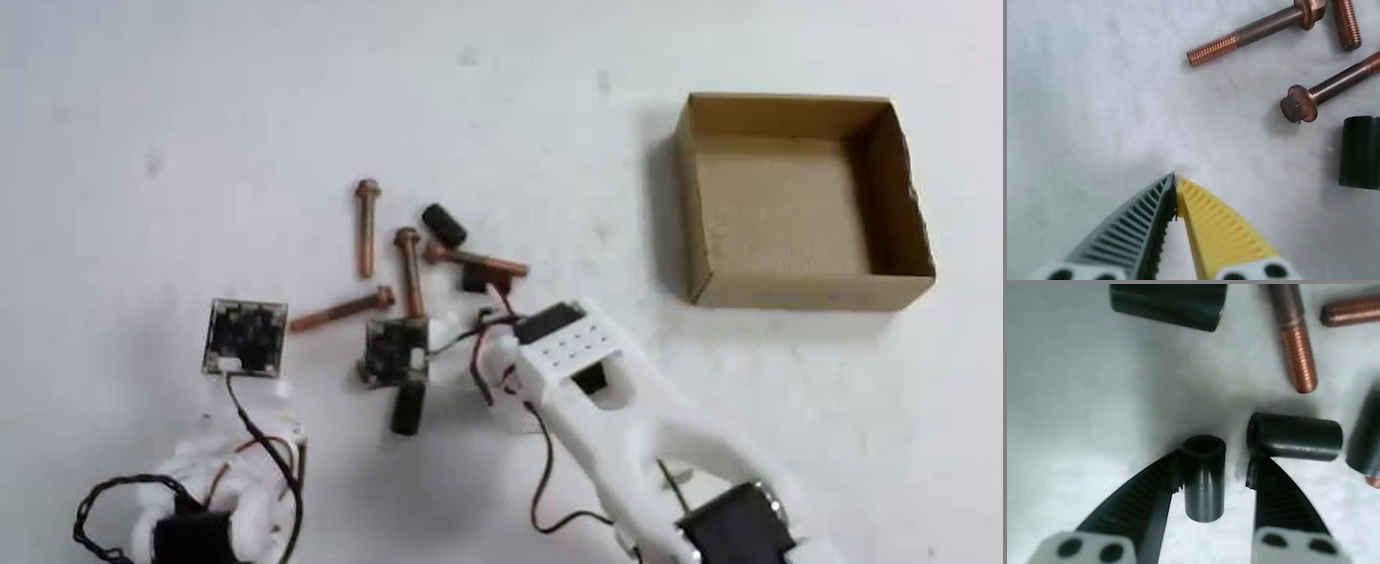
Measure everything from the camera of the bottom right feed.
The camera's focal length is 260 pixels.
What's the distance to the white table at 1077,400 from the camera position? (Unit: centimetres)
Looking through the camera, the white table at 1077,400 is about 9.7 centimetres away.

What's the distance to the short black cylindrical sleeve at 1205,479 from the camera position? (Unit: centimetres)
Looking through the camera, the short black cylindrical sleeve at 1205,479 is about 10.3 centimetres away.

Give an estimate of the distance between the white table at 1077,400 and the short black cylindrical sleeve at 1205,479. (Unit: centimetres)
A straight line from the white table at 1077,400 to the short black cylindrical sleeve at 1205,479 would be 5.6 centimetres long.

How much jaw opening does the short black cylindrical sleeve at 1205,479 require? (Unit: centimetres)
Width-wise, the short black cylindrical sleeve at 1205,479 comes in at 1.6 centimetres.

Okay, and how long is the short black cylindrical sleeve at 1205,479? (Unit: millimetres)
At its longest, the short black cylindrical sleeve at 1205,479 measures roughly 37 millimetres.

